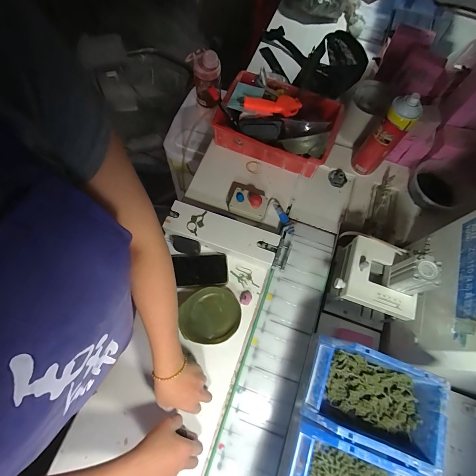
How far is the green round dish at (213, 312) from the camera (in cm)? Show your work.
Opposite edges: (178, 315), (241, 315)
Real size across the view ≈ 13.2 cm
Apparent size = 241 − 178 = 63 px
Focal length ≈ 280 px
Depth = focal length × real size / apparent size = 280 × 13.2 / 63 = 58.7 cm
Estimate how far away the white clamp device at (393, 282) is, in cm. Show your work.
Opposite edges: (336, 255), (438, 285)
Real size across the view ≈ 20.9 cm
Apparent size = √((438 − 336)² + (285 − 255)²) = 106 px
Depth = focal length × real size / apparent size = 280 × 20.9 / 106 = 55.2 cm
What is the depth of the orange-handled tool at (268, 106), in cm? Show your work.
Opposite edges: (242, 105), (301, 105)
Real size across the view ≈ 14.5 cm
Apparent size = 301 − 242 = 59 px
Depth = focal length × real size / apparent size = 280 × 14.5 / 59 = 68.8 cm
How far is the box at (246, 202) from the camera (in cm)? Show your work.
Opposite edges: (230, 198), (266, 210)
Real size across the view ≈ 9.2 cm
Apparent size = √((266 − 230)² + (210 − 198)²) = 38 px
Depth = focal length × real size / apparent size = 280 × 9.2 / 38 = 67.8 cm
